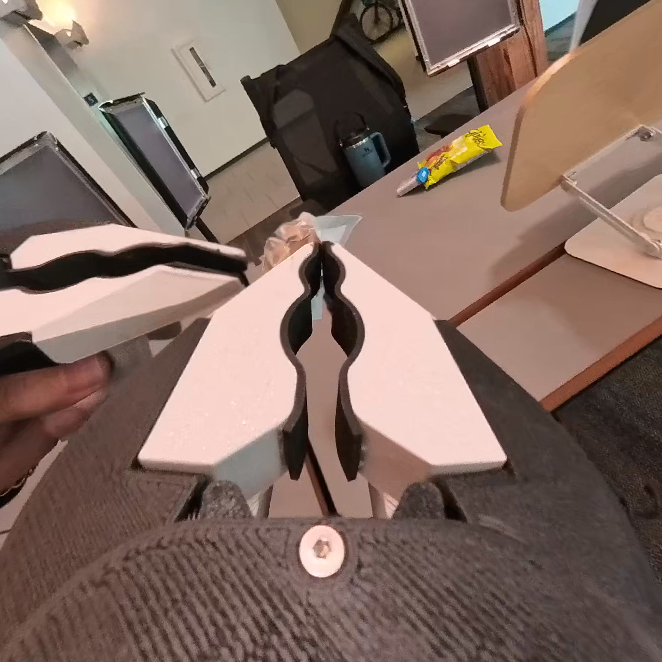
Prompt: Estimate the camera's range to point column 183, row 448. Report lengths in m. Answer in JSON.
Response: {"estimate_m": 0.068}

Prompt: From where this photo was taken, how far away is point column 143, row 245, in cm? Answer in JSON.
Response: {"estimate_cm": 14.0}

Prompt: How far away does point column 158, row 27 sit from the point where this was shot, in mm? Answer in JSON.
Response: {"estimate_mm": 4246}

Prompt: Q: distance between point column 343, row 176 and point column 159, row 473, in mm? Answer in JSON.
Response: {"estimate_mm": 1401}

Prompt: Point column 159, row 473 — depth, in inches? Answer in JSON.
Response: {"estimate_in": 2.6}

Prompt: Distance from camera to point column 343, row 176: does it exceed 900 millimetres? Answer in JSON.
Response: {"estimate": true}

